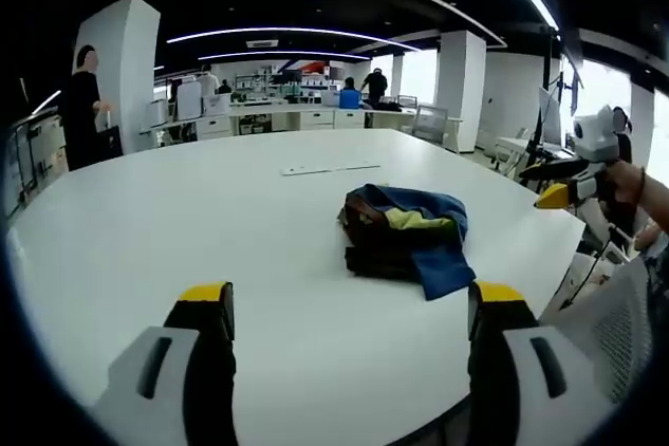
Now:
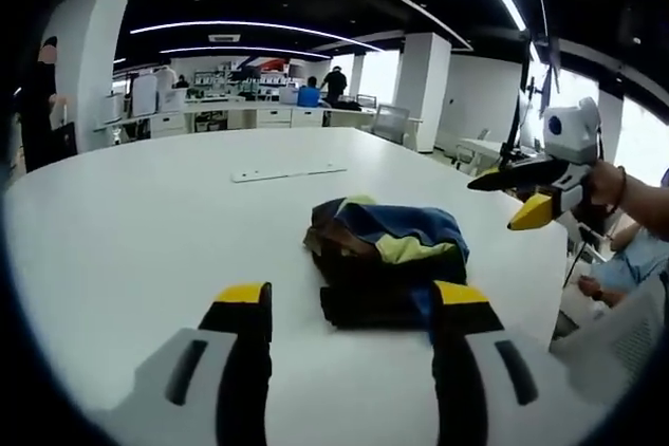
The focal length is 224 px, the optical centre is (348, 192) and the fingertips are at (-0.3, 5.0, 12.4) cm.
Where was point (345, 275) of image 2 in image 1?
[364, 237]
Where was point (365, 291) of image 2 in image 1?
[378, 249]
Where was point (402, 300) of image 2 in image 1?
[405, 259]
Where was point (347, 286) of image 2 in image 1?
[364, 245]
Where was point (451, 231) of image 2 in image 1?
[455, 213]
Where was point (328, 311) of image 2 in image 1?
[349, 262]
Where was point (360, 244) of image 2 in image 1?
[374, 212]
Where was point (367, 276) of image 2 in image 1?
[380, 237]
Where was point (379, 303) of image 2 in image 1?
[388, 259]
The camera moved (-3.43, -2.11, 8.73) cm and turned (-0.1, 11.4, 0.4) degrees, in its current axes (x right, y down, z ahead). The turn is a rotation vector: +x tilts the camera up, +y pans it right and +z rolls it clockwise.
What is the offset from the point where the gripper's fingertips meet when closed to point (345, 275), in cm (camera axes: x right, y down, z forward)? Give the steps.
Match in image 1: (364, 237)
Lens distortion: too large to triangulate
Depth by eye ≈ 20.5 cm
Right of the camera ≈ -0.3 cm
Down from the camera ≈ 8.0 cm
Offset = (right, down, depth) − fingertips = (-0.3, 8.0, 20.5) − (-0.3, 5.0, 12.4) = (0.0, 3.0, 8.1) cm
Between the fingers? no
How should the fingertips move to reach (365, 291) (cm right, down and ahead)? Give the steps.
Match in image 1: (378, 249)
Lens distortion: too large to triangulate
Depth by eye ≈ 20.4 cm
Right of the camera ≈ 1.7 cm
Down from the camera ≈ 9.7 cm
Offset = (right, down, depth) − fingertips = (1.7, 9.7, 20.4) − (-0.3, 5.0, 12.4) = (2.0, 4.7, 8.0) cm
Between the fingers? no
